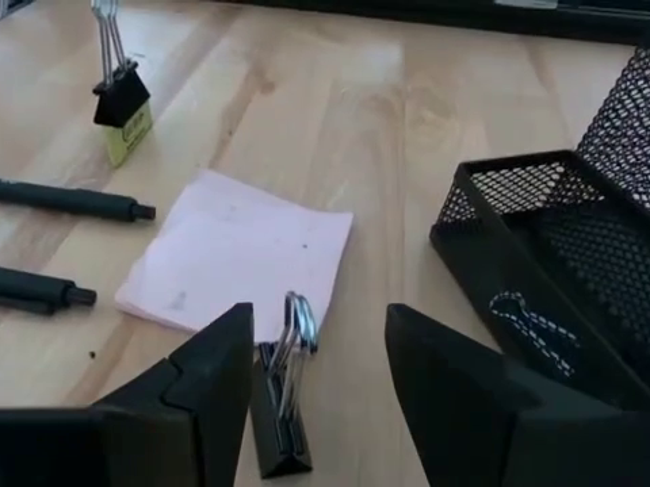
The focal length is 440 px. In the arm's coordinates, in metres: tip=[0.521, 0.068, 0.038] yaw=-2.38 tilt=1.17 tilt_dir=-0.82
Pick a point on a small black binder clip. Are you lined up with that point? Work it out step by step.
Small black binder clip: pixel (282, 398)
Going straight down, the gripper lands at: (307, 401)
Gap right in the image ≈ -0.009 m
Gap up in the image ≈ -0.007 m
Image right, in the arm's axes = (cos(yaw), sin(yaw)) = (cos(-2.38), sin(-2.38)) = (-0.724, -0.690)
Image up, in the arm's axes = (-sin(yaw), cos(yaw)) = (0.690, -0.724)
Move = gap right * image right + gap up * image up = -0.009 * (-0.724, -0.690) + (-0.007) * (0.690, -0.724) = (0.002, 0.011) m
Goal = tip + move = (0.521, 0.068) + (0.002, 0.011) = (0.523, 0.079) m
Distance to move = sqrt(0.002^2 + 0.011^2) = 0.011 m
Lined up (within 0.02 m)? 0.011 < 0.02, so yes
